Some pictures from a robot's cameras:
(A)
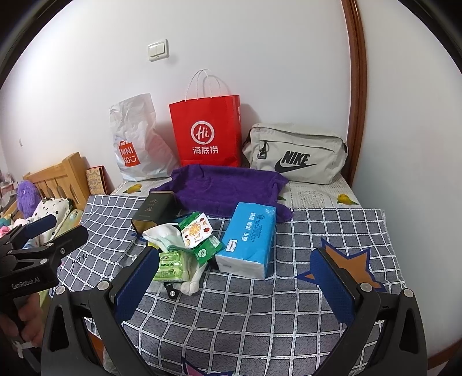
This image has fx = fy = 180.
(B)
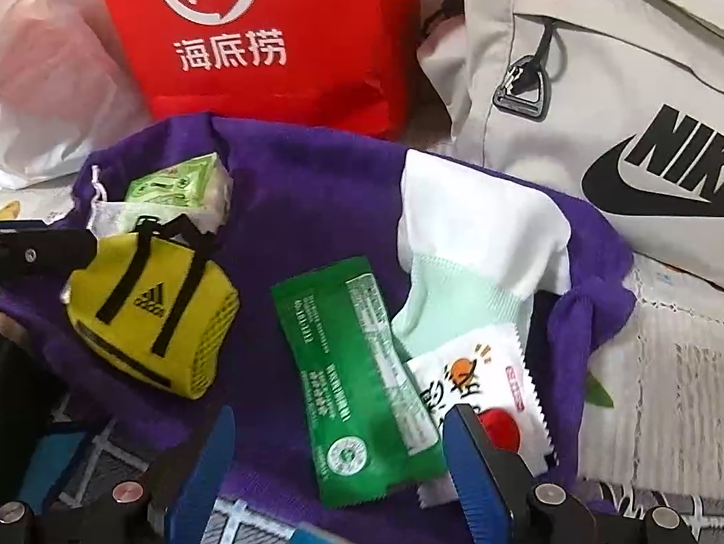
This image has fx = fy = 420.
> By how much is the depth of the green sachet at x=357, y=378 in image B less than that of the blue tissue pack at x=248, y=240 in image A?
12.4cm
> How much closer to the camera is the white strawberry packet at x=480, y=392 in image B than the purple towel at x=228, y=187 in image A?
40.7cm
